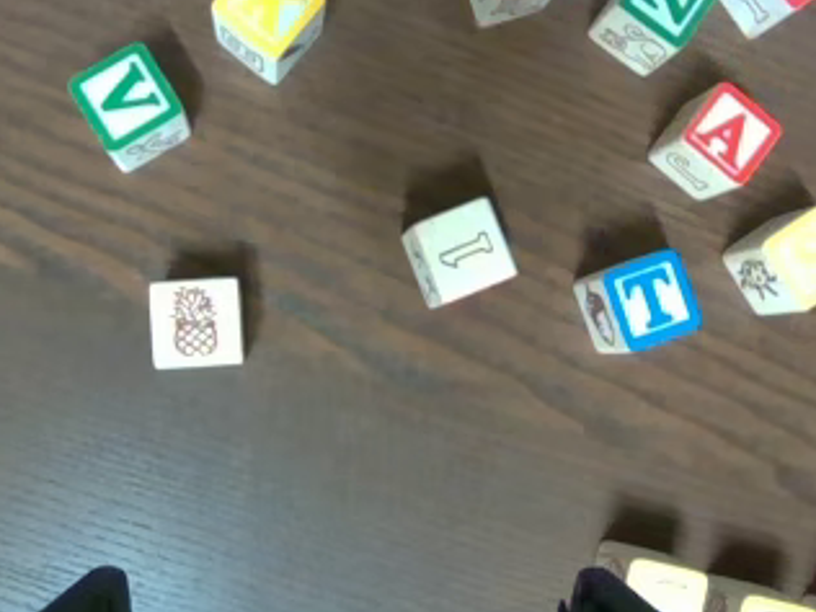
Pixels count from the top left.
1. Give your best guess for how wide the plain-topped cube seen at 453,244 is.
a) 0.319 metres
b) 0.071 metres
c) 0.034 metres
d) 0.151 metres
c)
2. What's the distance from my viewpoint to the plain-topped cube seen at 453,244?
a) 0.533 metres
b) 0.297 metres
b)
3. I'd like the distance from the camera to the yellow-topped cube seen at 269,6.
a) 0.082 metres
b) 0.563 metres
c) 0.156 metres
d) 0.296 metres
d)
